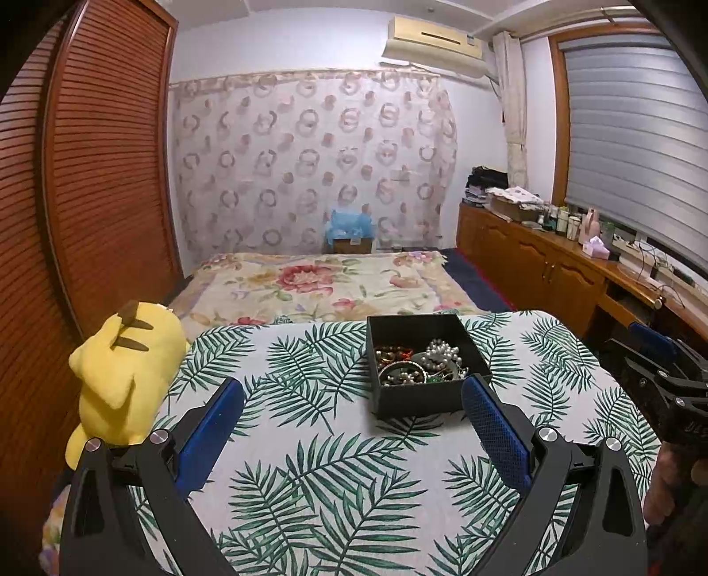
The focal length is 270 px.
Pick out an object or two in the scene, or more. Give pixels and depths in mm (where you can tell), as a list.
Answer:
- bed (319, 284): 1216 mm
- wall air conditioner (434, 44)

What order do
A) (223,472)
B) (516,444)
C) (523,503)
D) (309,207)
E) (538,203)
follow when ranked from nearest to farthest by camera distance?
1. (523,503)
2. (516,444)
3. (223,472)
4. (538,203)
5. (309,207)

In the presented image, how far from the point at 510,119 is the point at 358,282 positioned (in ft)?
6.274

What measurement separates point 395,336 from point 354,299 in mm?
734

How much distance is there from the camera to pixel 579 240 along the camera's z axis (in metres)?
1.223

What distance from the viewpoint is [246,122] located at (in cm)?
162.4

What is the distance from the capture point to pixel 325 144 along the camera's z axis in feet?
6.004

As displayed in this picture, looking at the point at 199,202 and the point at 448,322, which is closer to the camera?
the point at 448,322

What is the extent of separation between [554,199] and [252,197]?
2315mm

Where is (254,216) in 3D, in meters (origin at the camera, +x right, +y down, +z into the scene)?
(-0.783, -0.679, 1.987)

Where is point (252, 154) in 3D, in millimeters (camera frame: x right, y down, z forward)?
(-770, -1118, 1758)

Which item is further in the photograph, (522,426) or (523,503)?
(522,426)

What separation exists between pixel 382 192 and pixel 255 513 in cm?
219.9

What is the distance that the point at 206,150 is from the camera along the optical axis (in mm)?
1650

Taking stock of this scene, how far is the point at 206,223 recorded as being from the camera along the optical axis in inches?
76.08

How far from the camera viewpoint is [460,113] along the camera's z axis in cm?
178.6

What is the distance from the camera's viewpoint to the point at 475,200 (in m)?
2.028

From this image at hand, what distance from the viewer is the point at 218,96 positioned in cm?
145.6
